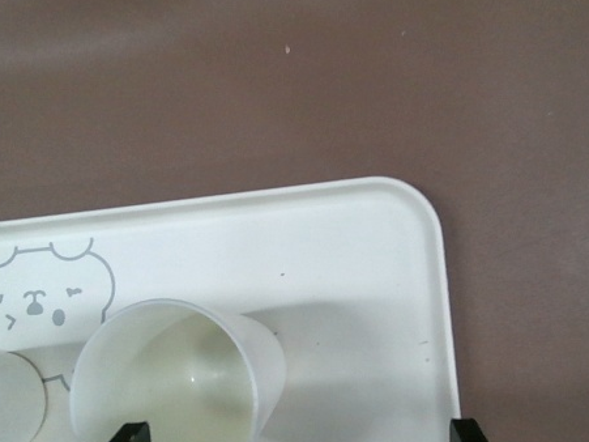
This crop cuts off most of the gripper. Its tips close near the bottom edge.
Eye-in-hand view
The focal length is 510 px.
Right now, the tray at [334, 262] is 11.6cm from the gripper tips.
